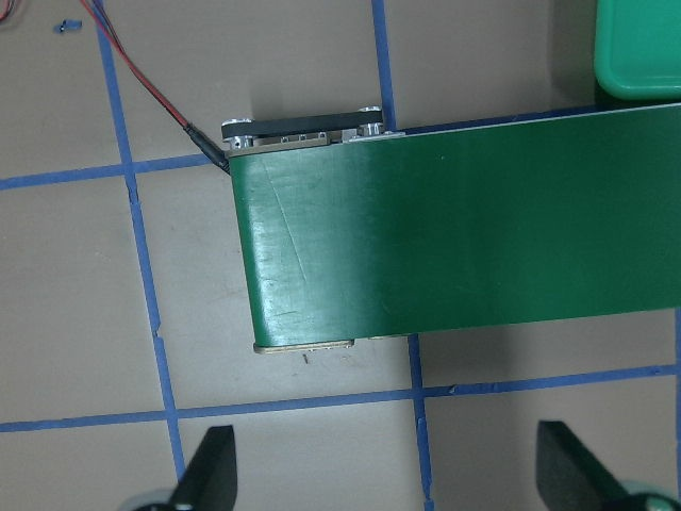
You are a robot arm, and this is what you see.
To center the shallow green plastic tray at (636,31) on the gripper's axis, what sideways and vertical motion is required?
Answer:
8.9 in to the right and 8.4 in up in the gripper's frame.
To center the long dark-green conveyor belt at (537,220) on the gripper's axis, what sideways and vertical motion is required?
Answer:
5.1 in to the right and 2.4 in up in the gripper's frame.
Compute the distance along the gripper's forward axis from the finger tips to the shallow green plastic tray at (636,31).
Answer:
Still 10.7 in.
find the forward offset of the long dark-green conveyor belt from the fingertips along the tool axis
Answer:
About 8.4 in along the axis.
